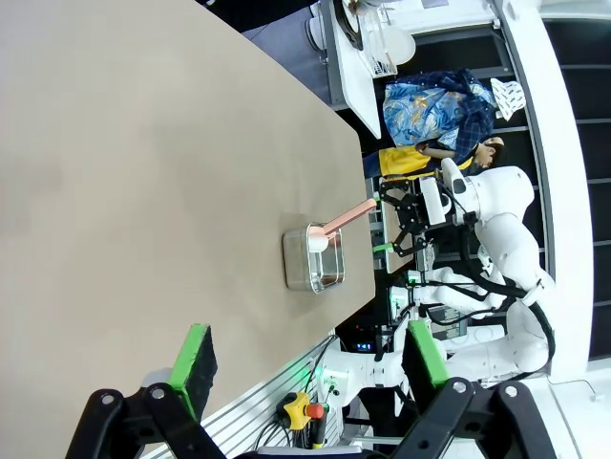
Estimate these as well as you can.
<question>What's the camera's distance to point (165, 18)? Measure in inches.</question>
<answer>14.7 in</answer>
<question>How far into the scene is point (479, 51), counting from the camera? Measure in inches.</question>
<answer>172.5 in</answer>
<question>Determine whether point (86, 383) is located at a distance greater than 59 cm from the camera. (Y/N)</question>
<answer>N</answer>
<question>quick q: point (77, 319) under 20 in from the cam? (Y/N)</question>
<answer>Y</answer>
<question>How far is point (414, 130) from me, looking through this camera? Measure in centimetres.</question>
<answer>189.7 cm</answer>
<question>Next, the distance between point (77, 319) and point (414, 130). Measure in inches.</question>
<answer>77.5 in</answer>
